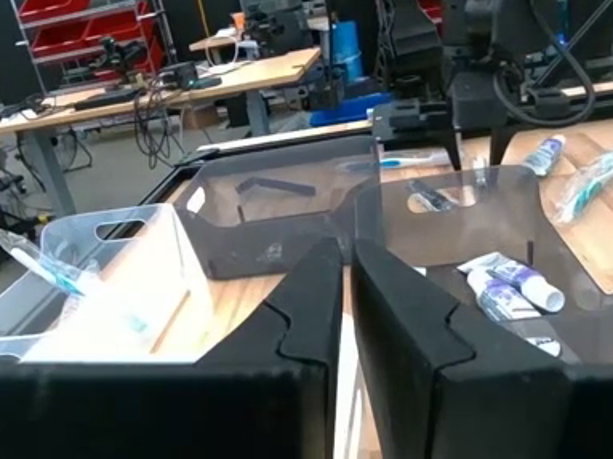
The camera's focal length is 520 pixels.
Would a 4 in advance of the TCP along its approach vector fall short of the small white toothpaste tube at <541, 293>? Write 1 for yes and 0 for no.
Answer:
1
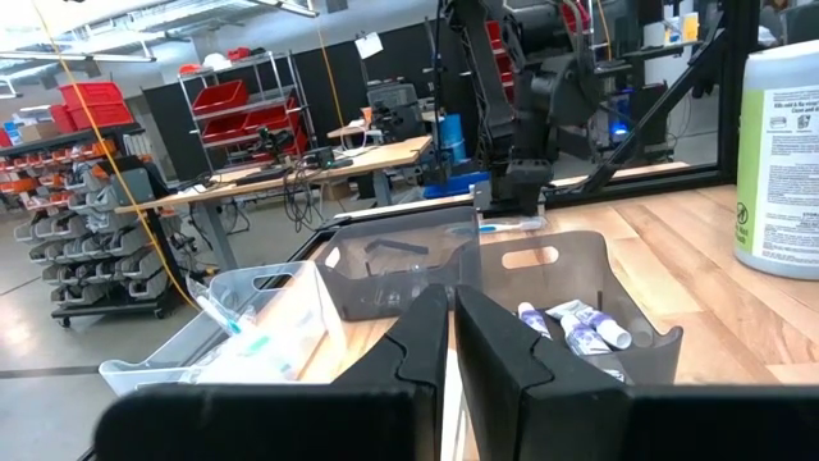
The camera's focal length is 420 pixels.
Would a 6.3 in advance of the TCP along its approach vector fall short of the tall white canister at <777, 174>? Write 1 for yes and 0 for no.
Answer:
1
